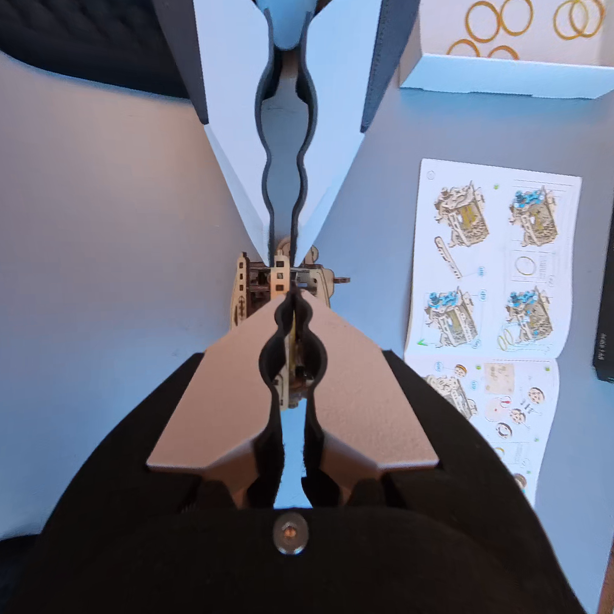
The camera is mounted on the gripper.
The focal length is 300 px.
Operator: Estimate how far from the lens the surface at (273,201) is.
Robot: approximately 229 millimetres
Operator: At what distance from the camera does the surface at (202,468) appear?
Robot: approximately 61 millimetres
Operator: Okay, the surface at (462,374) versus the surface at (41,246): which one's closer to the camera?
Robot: the surface at (41,246)
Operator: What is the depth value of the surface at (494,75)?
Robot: approximately 228 millimetres
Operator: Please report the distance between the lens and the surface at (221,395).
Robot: approximately 79 millimetres
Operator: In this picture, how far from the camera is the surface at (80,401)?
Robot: approximately 215 millimetres
